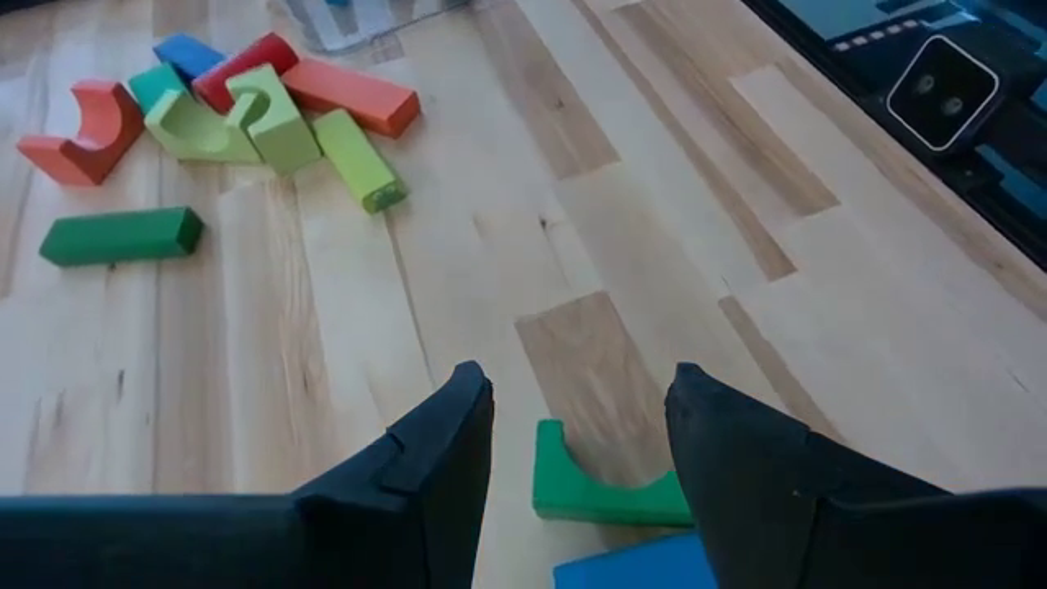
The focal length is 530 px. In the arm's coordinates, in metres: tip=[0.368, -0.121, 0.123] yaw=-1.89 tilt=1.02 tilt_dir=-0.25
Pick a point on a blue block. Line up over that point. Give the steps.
Blue block: pixel (663, 563)
Going straight down, the gripper lands at: (586, 511)
Gap right in the image ≈ 0.024 m
Gap up in the image ≈ -0.013 m
Image right, in the arm's axes = (cos(yaw), sin(yaw)) = (cos(-1.89), sin(-1.89)) = (-0.314, -0.949)
Image up, in the arm's axes = (-sin(yaw), cos(yaw)) = (0.949, -0.314)
Move = gap right × image right + gap up × image up = 0.024 × (-0.314, -0.949) + (-0.013) × (0.949, -0.314) = (-0.020, -0.019) m
Target = tip + move = (0.368, -0.121) + (-0.020, -0.019) = (0.348, -0.140) m
Length of the move = √((-0.020)² + (-0.019)²) = 0.028 m
Lined up already (within 0.02 m)? 0.028 ≥ 0.02, so no
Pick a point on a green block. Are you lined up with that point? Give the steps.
Green block: pixel (154, 234)
Going straight down, the gripper lands at: (586, 511)
Gap right in the image ≈ -0.213 m
Gap up in the image ≈ 0.142 m
Image right, in the arm's axes = (cos(yaw), sin(yaw)) = (cos(-1.89), sin(-1.89)) = (-0.314, -0.949)
Image up, in the arm's axes = (-sin(yaw), cos(yaw)) = (0.949, -0.314)
Move = gap right × image right + gap up × image up = -0.213 × (-0.314, -0.949) + 0.142 × (0.949, -0.314) = (0.202, 0.158) m
Target = tip + move = (0.368, -0.121) + (0.202, 0.158) = (0.570, 0.037) m
Length of the move = √(0.202² + 0.158²) = 0.256 m
Lined up (within 0.02 m)? 0.256 ≥ 0.02, so no
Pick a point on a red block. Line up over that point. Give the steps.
Red block: pixel (77, 161)
Going straight down, the gripper lands at: (586, 511)
Gap right in the image ≈ -0.279 m
Gap up in the image ≈ 0.197 m
Image right, in the arm's axes = (cos(yaw), sin(yaw)) = (cos(-1.89), sin(-1.89)) = (-0.314, -0.949)
Image up, in the arm's axes = (-sin(yaw), cos(yaw)) = (0.949, -0.314)
Move = gap right × image right + gap up × image up = -0.279 × (-0.314, -0.949) + 0.197 × (0.949, -0.314) = (0.275, 0.203) m
Target = tip + move = (0.368, -0.121) + (0.275, 0.203) = (0.643, 0.082) m
Length of the move = √(0.275² + 0.203²) = 0.342 m
Lined up already (within 0.02 m)? 0.342 ≥ 0.02, so no
